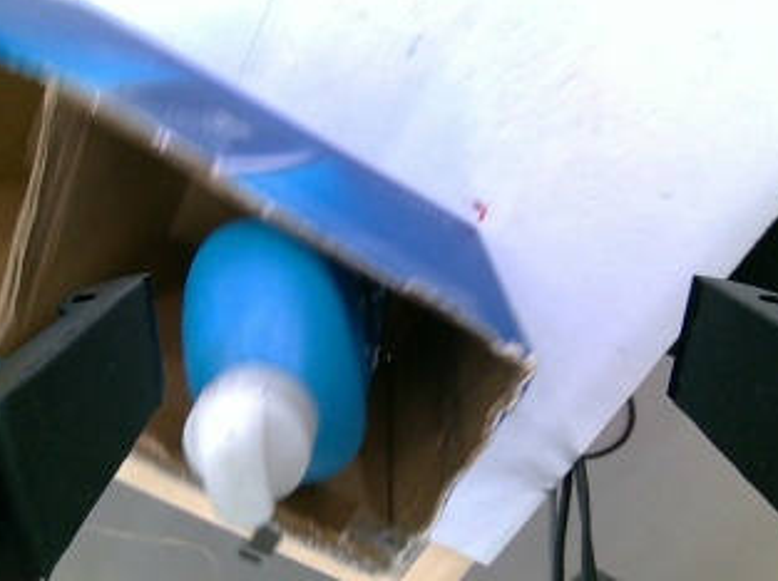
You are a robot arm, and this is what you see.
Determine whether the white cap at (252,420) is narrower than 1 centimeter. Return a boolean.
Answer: false
